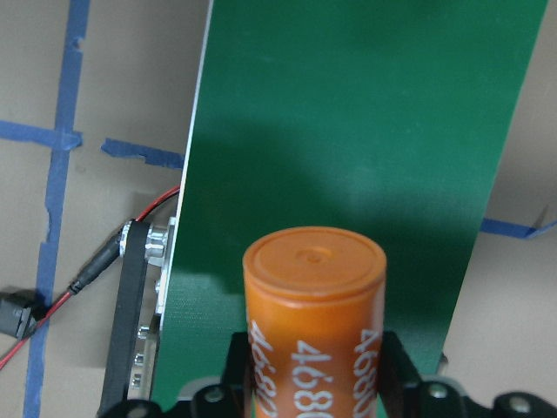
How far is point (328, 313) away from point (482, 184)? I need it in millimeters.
123 millimeters.
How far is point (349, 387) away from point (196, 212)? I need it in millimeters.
95 millimeters.
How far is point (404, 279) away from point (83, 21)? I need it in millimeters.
219 millimeters.
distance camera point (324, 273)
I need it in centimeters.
12.5 centimeters.
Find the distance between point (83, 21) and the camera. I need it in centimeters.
21.9 centimeters.
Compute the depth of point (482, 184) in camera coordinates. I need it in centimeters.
19.8 centimeters.
